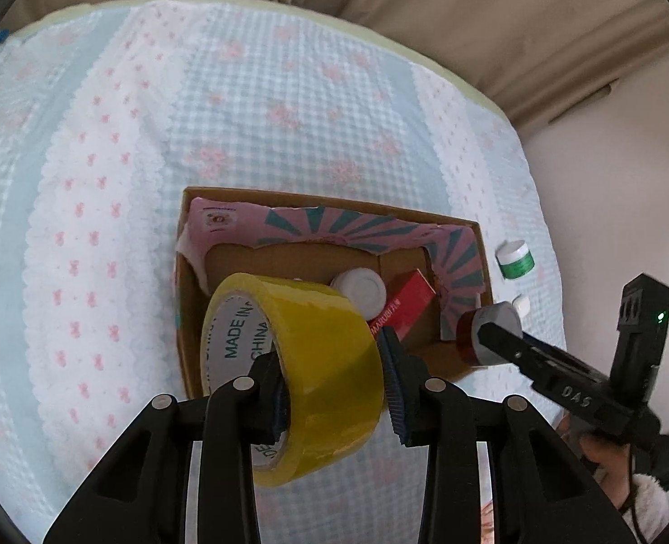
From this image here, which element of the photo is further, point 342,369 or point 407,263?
point 407,263

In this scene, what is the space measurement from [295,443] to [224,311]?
0.087 m

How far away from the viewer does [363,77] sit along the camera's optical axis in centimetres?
39.5

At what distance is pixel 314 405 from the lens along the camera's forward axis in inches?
3.14

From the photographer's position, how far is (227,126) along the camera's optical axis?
0.279m

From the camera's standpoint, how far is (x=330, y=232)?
27.4 cm

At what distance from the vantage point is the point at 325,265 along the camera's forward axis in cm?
30.5

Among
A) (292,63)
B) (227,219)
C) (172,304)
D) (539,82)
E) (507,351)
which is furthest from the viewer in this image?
(539,82)

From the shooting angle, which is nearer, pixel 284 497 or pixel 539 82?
pixel 284 497

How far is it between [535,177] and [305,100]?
929mm

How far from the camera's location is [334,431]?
8.4 cm

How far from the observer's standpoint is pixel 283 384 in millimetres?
83

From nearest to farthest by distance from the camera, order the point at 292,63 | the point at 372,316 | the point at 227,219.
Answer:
the point at 227,219 → the point at 372,316 → the point at 292,63

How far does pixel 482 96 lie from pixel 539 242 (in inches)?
18.22

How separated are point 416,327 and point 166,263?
0.303 metres

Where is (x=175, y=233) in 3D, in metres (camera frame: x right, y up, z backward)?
(-0.157, 0.036, -0.239)

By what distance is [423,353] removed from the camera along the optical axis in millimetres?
321

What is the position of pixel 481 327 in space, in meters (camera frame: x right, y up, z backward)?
(0.111, -0.043, -0.187)

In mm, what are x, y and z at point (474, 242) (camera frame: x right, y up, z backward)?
(169, 34, -303)

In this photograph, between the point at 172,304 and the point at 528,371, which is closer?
the point at 528,371

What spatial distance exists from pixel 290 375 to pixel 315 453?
0.099 feet

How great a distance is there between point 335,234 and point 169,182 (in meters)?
0.183

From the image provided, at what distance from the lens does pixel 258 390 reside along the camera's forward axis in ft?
0.255
